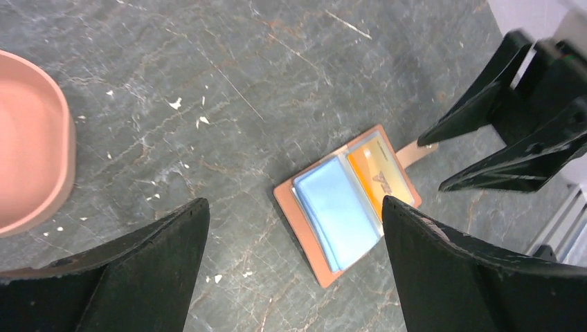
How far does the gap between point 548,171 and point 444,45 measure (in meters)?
0.279

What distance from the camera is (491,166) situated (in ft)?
0.799

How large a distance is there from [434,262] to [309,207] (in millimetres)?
177

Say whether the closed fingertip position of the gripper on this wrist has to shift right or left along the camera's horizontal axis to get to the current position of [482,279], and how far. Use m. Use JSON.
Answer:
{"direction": "right", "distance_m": 0.044}

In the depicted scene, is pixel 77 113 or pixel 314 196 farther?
pixel 314 196

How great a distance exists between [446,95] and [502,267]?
1.373ft

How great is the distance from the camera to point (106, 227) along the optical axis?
20.4cm

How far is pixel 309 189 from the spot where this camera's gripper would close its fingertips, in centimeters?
12.1

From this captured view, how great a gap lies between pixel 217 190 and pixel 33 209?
0.115 m

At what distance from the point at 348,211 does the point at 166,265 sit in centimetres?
20.8

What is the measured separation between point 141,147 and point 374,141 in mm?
227

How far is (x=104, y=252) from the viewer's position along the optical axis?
3.22 inches

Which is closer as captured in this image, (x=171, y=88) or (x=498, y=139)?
(x=171, y=88)

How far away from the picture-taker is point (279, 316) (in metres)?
0.250

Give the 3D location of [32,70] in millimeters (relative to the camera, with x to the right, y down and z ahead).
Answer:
(-156, -57, 174)

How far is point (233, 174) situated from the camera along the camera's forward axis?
254 mm

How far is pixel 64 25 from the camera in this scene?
21.5 cm

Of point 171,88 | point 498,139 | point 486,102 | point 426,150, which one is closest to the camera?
point 171,88

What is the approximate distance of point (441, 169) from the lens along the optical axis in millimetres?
388

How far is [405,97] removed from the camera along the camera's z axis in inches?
15.03

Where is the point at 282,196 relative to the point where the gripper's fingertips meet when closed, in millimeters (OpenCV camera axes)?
(-12, 7, 111)

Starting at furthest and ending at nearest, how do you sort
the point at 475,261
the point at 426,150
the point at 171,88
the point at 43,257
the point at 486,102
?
the point at 426,150 → the point at 486,102 → the point at 171,88 → the point at 43,257 → the point at 475,261

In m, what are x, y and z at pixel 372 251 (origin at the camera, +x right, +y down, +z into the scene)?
(0.076, 0.087, 0.309)

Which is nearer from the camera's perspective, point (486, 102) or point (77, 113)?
point (77, 113)

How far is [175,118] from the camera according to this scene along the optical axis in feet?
0.787

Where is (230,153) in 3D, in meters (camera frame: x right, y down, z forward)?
(-0.058, -0.012, 0.257)

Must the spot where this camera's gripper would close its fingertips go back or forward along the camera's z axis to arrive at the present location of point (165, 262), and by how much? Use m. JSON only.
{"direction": "back", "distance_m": 0.051}
